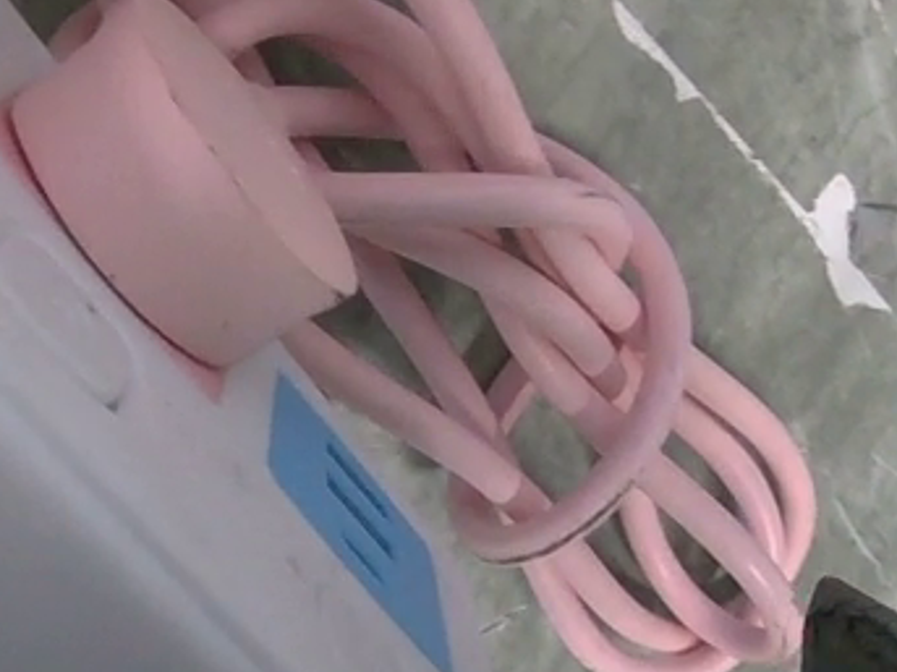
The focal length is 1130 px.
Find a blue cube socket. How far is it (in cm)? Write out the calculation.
Position in the image: (317, 495)
Edge pixels: (273, 417), (446, 627)
Size in the image = sqrt((446 - 273)^2 + (627 - 417)^2) = 272 px
True size ≈ 3.2 cm
Distance = focal length * true size / size in the image = 1130 * 3.2 / 272 = 13.3 cm
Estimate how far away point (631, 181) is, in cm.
20.4
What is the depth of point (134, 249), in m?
0.100
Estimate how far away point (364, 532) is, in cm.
12.9
